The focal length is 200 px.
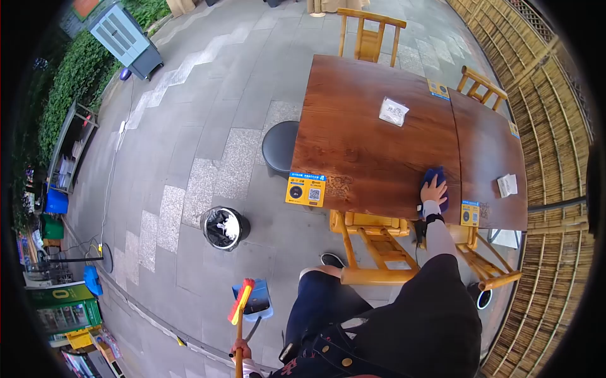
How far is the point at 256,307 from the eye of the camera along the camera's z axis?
104.2 cm

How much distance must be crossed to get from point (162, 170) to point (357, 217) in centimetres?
174.0

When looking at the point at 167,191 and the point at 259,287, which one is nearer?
the point at 259,287

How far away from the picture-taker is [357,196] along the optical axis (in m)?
0.65

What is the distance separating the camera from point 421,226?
510mm

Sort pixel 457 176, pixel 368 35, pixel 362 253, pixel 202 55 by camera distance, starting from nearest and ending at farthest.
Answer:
pixel 457 176 → pixel 368 35 → pixel 362 253 → pixel 202 55

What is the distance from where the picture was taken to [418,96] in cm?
70.0

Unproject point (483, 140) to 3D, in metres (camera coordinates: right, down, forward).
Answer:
(1.027, -0.286, 0.733)

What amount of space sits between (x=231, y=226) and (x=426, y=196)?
1.20m

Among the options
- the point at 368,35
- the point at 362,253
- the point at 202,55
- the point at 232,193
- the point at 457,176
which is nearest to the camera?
the point at 457,176

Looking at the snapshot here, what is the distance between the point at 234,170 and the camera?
1469 millimetres

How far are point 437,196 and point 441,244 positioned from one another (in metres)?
0.30

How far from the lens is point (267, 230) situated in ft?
4.53

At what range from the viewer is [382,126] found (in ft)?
2.20

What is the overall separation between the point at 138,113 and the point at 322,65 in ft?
7.95

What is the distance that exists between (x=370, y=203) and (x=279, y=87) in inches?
56.83

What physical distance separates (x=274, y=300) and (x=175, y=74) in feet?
9.24

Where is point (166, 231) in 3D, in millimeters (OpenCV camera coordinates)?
(-1268, 385, 1407)

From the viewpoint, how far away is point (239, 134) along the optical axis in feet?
4.97

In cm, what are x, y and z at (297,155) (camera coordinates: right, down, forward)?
(-2.7, -12.0, 67.3)

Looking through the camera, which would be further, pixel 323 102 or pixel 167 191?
pixel 167 191

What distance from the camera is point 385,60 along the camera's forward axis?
1.53 m

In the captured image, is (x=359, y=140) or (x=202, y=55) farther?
(x=202, y=55)
